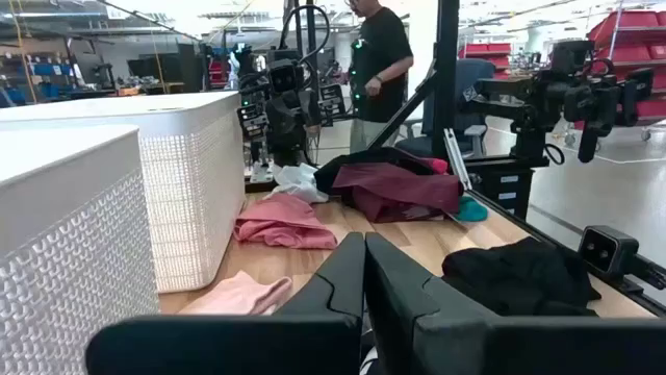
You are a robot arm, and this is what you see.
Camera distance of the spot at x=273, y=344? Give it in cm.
3.4 cm
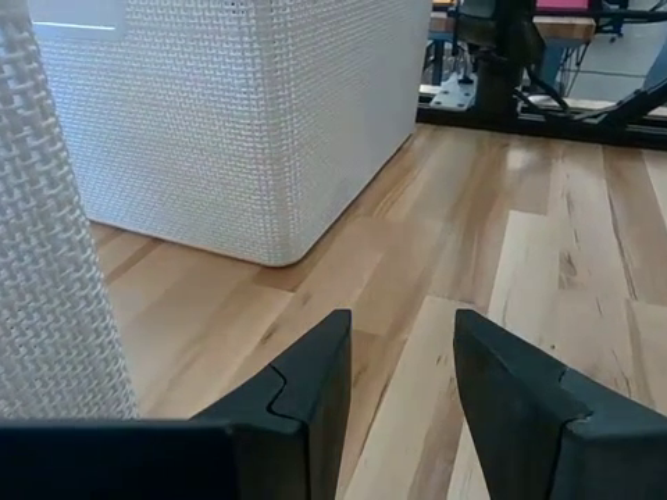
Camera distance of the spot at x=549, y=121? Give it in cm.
53.7 cm
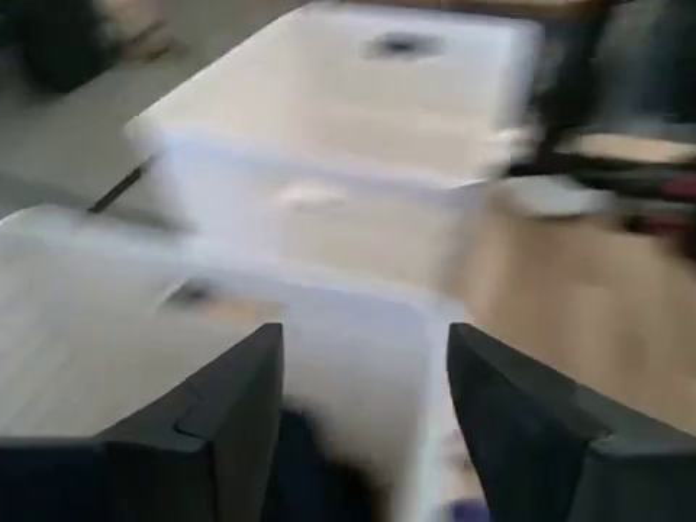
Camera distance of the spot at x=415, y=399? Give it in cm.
28.5 cm
